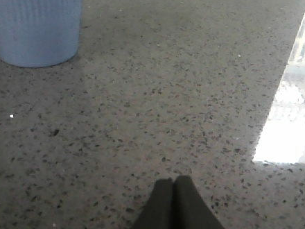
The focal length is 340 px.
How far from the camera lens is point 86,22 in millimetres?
307

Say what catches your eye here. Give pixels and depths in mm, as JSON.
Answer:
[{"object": "light blue ribbed cup", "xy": [24, 8], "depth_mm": 203}]

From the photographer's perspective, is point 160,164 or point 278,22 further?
point 278,22

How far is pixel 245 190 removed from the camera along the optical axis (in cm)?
16.6

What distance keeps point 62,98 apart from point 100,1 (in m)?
0.170

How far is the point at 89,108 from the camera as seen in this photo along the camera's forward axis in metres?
0.209

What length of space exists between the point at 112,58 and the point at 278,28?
7.04 inches

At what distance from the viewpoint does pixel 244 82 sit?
24.6 cm

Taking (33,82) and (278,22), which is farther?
(278,22)

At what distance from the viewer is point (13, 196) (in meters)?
0.155

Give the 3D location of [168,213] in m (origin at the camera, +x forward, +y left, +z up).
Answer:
(0.089, -0.004, -0.026)

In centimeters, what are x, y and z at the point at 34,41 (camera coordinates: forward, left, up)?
(21.9, 7.4, 4.6)

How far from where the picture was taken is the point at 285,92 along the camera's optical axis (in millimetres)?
241

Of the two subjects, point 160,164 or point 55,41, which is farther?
point 55,41

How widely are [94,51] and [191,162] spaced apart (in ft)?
0.428

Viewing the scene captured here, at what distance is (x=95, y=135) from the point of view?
190mm

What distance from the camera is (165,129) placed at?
0.198 metres

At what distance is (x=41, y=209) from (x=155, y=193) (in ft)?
0.236
